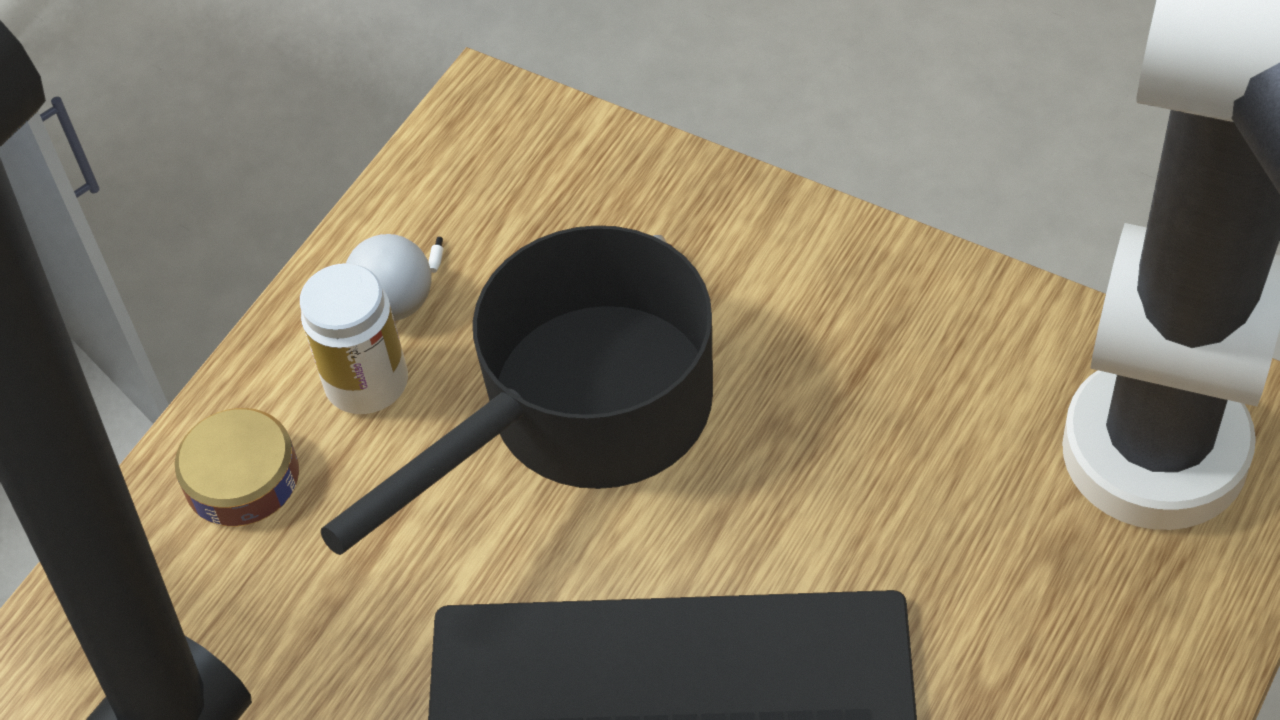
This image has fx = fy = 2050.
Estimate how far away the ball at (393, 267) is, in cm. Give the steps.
Real size ~ 6.3 cm
Edges: (369, 238), (422, 303)
Size in pixels = sqrt((422 - 369)**2 + (303 - 238)**2) = 84 px
Distance = focal length * real size / size in pixels = 2050 * 6.3 / 84 = 153.8 cm
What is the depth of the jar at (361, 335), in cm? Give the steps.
Real size ~ 6.2 cm
Edges: (312, 352), (395, 324)
Size in pixels = sqrt((395 - 312)**2 + (352 - 324)**2) = 88 px
Distance = focal length * real size / size in pixels = 2050 * 6.2 / 88 = 144.4 cm
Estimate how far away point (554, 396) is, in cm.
152.2
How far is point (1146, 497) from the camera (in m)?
1.404
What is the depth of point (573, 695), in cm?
137.0
